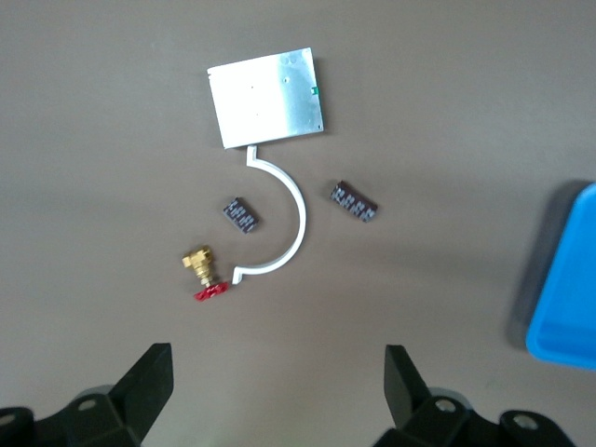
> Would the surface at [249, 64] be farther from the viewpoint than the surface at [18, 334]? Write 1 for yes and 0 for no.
0
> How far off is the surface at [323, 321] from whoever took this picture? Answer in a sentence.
Along the camera's viewing axis, the surface at [323, 321] is 55.8 cm out.
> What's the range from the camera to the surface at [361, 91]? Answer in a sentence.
From the lens, the surface at [361, 91] is about 47.3 cm away.
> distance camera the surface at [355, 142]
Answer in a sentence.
The distance from the camera to the surface at [355, 142] is 48.9 cm.
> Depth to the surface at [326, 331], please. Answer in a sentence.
The camera is separated from the surface at [326, 331] by 56.1 cm.
